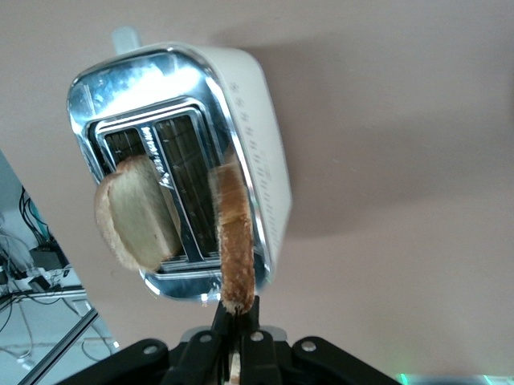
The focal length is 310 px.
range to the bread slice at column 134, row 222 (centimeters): 26.8
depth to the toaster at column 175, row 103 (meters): 0.241
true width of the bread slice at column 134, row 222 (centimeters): 5.8
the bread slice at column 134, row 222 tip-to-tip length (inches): 3.7
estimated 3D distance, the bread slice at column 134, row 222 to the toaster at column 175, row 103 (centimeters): 10.7
